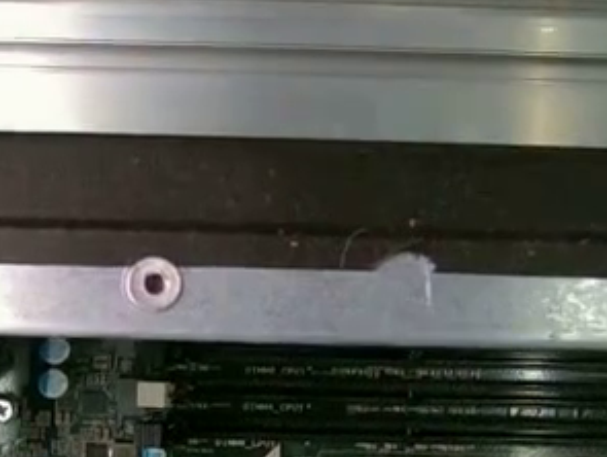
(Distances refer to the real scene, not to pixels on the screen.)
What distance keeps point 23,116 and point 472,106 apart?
143 mm

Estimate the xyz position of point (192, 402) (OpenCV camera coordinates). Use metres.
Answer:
(-0.030, 0.047, 0.216)

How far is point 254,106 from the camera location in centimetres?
26.1

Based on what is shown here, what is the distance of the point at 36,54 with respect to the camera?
251 mm

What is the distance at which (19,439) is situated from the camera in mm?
213

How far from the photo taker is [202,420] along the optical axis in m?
0.218

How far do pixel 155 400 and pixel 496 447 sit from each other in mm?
95

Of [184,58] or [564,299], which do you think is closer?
[564,299]

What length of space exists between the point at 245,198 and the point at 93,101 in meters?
0.194

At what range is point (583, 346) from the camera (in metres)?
0.079

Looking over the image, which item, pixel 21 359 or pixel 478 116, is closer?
pixel 21 359

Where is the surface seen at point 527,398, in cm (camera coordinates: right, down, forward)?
(6.0, 4.6, 22.9)

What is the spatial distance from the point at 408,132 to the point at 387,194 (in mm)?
195

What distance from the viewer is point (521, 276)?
0.078m

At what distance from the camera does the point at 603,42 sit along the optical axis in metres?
0.271

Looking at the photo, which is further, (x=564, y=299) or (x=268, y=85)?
(x=268, y=85)

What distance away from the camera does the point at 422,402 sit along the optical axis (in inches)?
8.87

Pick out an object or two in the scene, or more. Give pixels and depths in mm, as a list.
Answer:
- case wall (171, 202): 73 mm
